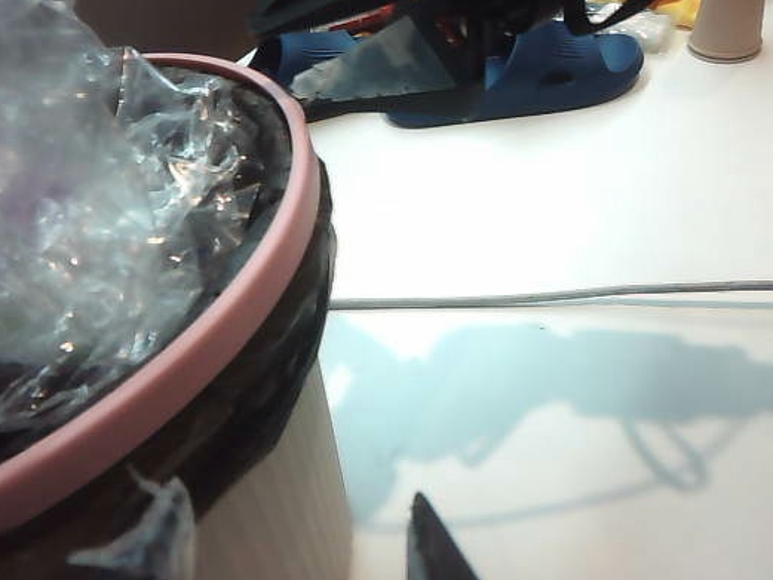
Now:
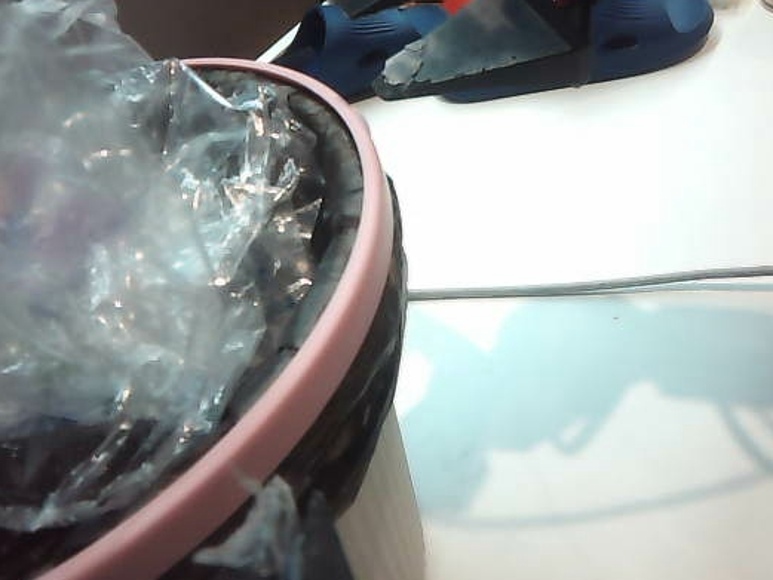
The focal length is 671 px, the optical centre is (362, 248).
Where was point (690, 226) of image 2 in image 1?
[613, 247]
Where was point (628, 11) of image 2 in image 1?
[567, 49]
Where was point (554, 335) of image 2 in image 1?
[483, 345]
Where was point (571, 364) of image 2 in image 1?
[498, 371]
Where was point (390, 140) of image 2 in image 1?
[340, 159]
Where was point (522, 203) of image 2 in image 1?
[461, 222]
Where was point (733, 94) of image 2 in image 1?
[659, 130]
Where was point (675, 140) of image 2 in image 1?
[604, 169]
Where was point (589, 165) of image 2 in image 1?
[525, 189]
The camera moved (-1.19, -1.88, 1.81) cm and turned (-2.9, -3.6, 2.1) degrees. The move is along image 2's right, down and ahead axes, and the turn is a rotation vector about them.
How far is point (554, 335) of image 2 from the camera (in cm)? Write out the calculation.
Match in image 1: (483, 345)
Lens distortion: small
Corrected for the turn = (483, 345) rotated by (2.9, 3.6, -2.1) degrees = (529, 306)
Disparity in y = 306 - 335 = -29 px
Pixels from centre = 306 - 248 = 58 px
Depth = (focal length · move down - pixels from centre · move ahead) / disparity = (671 · (-1.88) - 58 · 1.81) / (-29) = (-1261.48 - 104.98) / (-29) = -1366.46 / (-29) = 47.1 cm
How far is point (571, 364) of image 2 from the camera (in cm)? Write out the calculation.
Match in image 1: (498, 371)
Lens distortion: small
Corrected for the turn = (498, 371) rotated by (2.9, 3.6, -2.1) degrees = (545, 332)
Disparity in y = 332 - 364 = -32 px
Pixels from centre = 332 - 248 = 84 px
Depth = (focal length · move down - pixels from centre · move ahead) / disparity = (671 · (-1.88) - 84 · 1.81) / (-32) = (-1261.48 - 152.04) / (-32) = -1413.52 / (-32) = 44.2 cm
